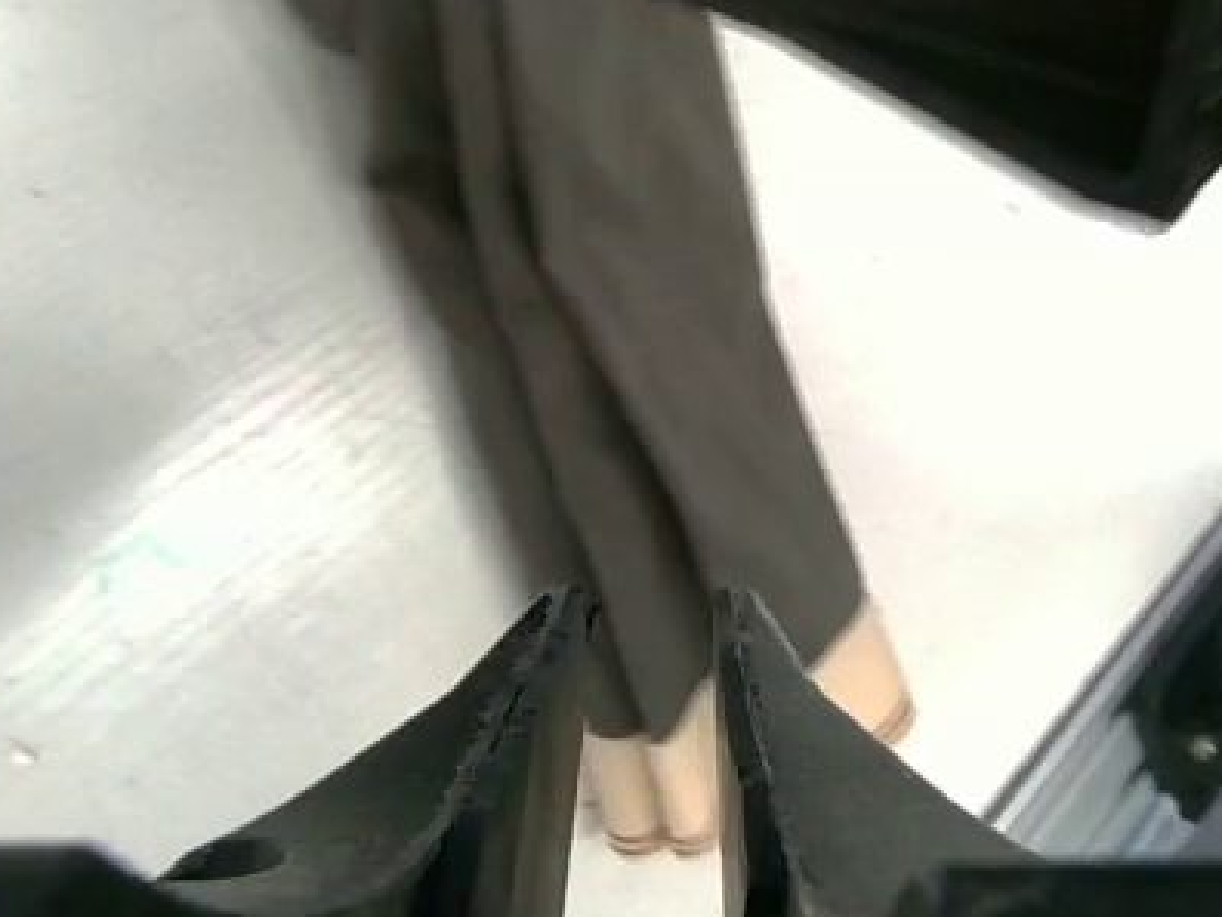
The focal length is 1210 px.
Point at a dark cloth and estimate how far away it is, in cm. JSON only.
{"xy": [560, 192], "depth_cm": 22.4}
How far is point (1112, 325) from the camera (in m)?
0.403
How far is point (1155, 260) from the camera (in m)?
0.416
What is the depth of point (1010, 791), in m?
0.392
